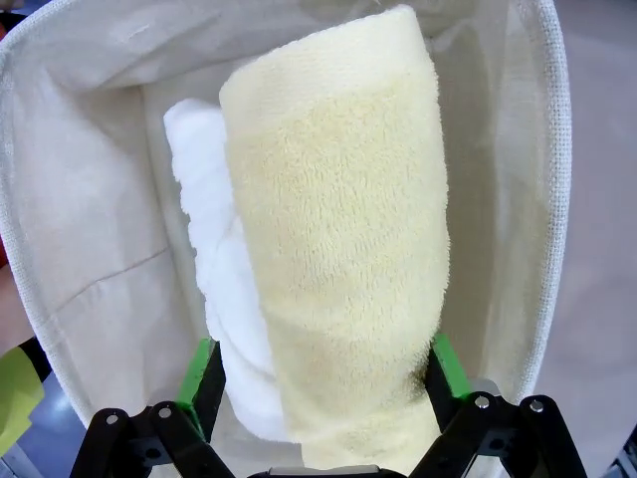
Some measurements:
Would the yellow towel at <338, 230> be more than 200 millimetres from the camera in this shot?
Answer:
no
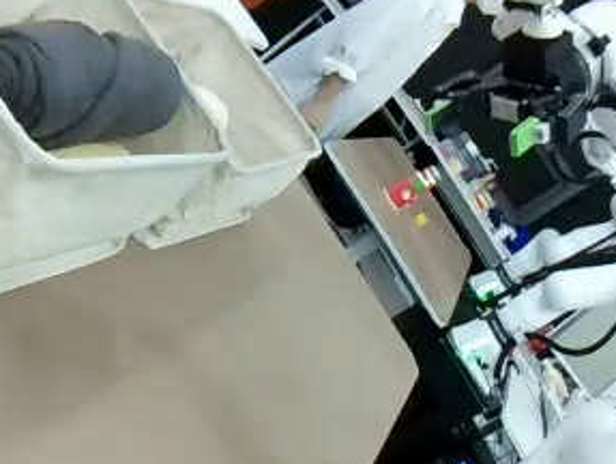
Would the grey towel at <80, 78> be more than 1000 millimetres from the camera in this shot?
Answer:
no
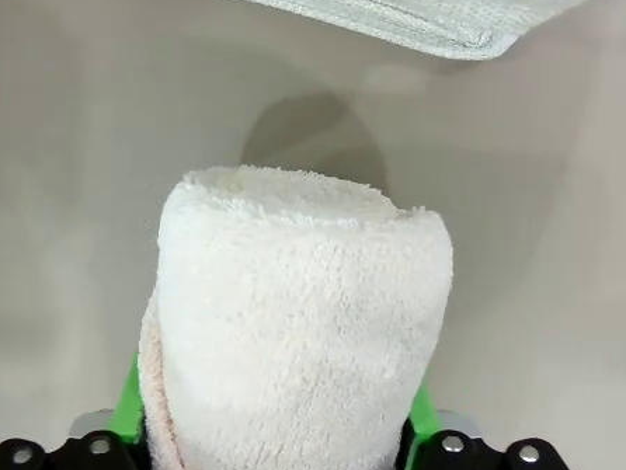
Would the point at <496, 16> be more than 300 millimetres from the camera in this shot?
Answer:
no
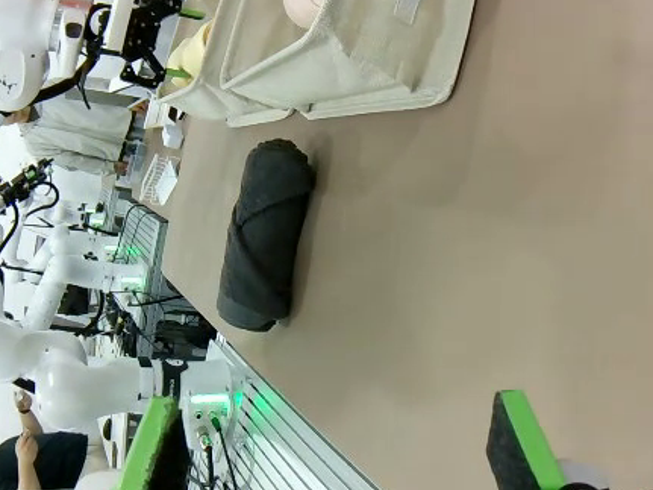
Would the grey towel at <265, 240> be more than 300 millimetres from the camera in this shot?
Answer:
yes
